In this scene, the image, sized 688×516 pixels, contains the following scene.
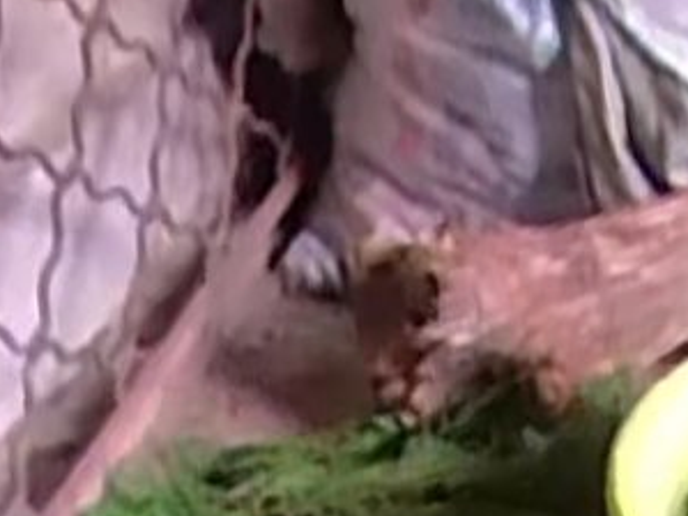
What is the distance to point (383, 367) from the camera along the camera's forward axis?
4.520ft

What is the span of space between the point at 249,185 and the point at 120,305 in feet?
0.72

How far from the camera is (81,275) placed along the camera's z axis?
1.43 meters

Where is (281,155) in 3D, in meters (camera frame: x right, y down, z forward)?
(-0.061, -0.101, 1.737)

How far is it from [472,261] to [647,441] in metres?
0.31

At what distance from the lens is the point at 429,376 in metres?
1.33

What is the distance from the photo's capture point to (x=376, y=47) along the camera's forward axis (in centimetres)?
155.7

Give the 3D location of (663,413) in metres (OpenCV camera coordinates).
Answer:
(0.200, 0.097, 1.073)

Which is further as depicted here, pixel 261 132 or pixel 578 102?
pixel 261 132

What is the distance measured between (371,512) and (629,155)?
1.288 feet

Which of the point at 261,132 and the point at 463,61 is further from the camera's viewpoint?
the point at 261,132

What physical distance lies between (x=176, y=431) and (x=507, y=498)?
1.046 ft

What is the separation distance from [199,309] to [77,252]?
10.4cm

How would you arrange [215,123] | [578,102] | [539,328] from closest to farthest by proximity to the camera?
[539,328] < [578,102] < [215,123]

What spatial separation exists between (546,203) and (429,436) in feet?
0.94

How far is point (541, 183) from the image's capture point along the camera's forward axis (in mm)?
1506

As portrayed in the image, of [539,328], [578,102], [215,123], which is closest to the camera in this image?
[539,328]

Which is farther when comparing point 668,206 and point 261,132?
point 261,132

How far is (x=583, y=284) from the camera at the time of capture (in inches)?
53.06

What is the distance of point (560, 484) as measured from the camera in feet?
3.89

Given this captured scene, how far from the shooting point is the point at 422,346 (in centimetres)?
133.8

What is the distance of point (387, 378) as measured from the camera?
1373 millimetres

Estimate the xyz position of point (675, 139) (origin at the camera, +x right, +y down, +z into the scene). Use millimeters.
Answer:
(270, -97, 1415)
